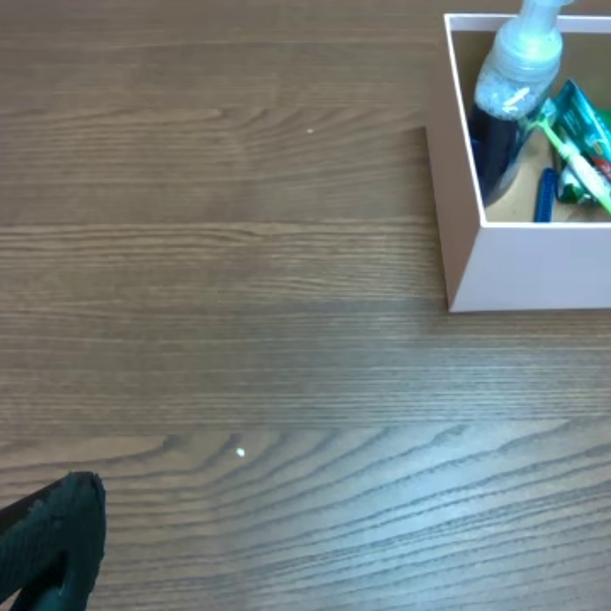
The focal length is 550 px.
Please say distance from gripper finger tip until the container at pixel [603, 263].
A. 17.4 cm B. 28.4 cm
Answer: B
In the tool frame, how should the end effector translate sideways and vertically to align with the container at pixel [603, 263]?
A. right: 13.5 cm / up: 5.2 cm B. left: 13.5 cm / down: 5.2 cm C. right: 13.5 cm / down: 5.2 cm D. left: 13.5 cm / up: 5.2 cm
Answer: C
